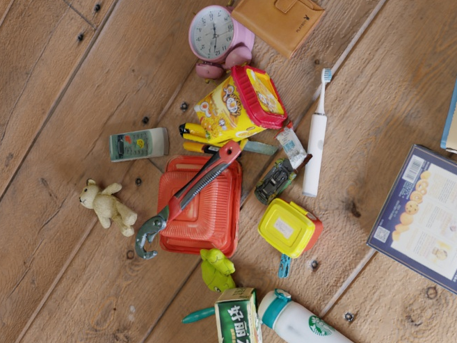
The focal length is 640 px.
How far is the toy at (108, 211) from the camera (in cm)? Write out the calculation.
Edge pixels: (86, 182), (134, 231)
Actual size across the line of sight ≈ 13.5 cm
Size in the image = sqrt((134 - 86)^2 + (231 - 182)^2) = 69 px
Depth = focal length * actual size / size in the image = 640 * 13.5 / 69 = 125.2 cm
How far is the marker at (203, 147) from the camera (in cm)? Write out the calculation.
Edge pixels: (182, 144), (217, 151)
Actual size across the line of sight ≈ 6.6 cm
Size in the image = sqrt((217 - 182)^2 + (151 - 144)^2) = 36 px
Depth = focal length * actual size / size in the image = 640 * 6.6 / 36 = 117.3 cm
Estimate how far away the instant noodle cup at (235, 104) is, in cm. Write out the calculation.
Edge pixels: (200, 123), (276, 89)
Actual size across the line of sight ≈ 14.5 cm
Size in the image = sqrt((276 - 200)^2 + (123 - 89)^2) = 83 px
Depth = focal length * actual size / size in the image = 640 * 14.5 / 83 = 111.8 cm
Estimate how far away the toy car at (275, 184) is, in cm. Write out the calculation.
Edge pixels: (290, 162), (257, 200)
Actual size across the line of sight ≈ 8.7 cm
Size in the image = sqrt((290 - 257)^2 + (200 - 162)^2) = 50 px
Depth = focal length * actual size / size in the image = 640 * 8.7 / 50 = 111.4 cm
